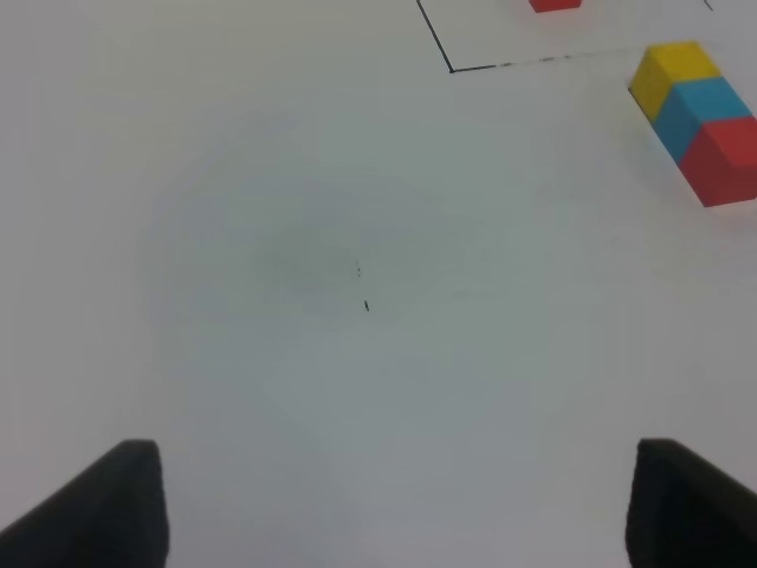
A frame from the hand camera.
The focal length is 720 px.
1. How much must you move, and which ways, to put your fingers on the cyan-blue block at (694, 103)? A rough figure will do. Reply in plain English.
Estimate: 198 mm to the right, 2 mm up and 373 mm forward.
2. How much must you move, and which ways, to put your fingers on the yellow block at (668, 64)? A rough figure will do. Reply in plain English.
Estimate: 191 mm to the right, 23 mm up and 407 mm forward.
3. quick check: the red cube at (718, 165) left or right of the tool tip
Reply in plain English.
I'd say right.
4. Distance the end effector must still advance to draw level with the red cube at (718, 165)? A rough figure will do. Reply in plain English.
About 341 mm, forward only.
